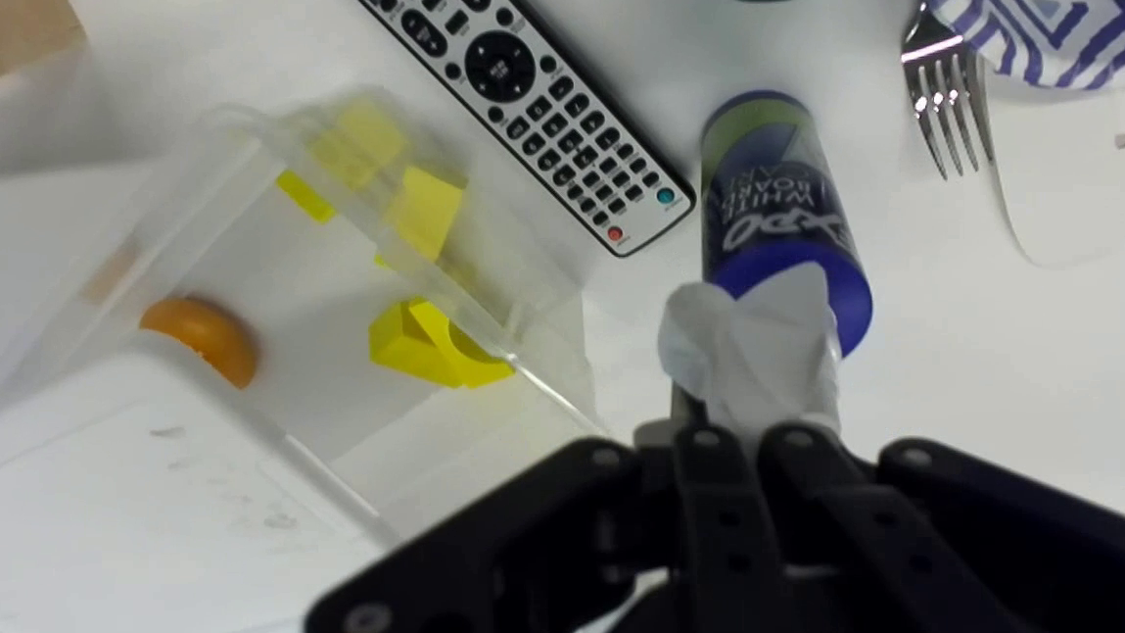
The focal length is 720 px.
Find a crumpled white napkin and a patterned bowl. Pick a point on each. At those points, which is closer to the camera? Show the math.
Crumpled white napkin: at (768, 349), depth: about 15.6 cm
Patterned bowl: at (1101, 31), depth: about 26.0 cm
Depths: 15.6 < 26.0
Closer: crumpled white napkin
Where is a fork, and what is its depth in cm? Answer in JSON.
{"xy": [944, 90], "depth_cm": 29.3}
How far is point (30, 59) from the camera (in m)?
0.31
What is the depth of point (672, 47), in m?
0.30
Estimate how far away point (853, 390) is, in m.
0.40
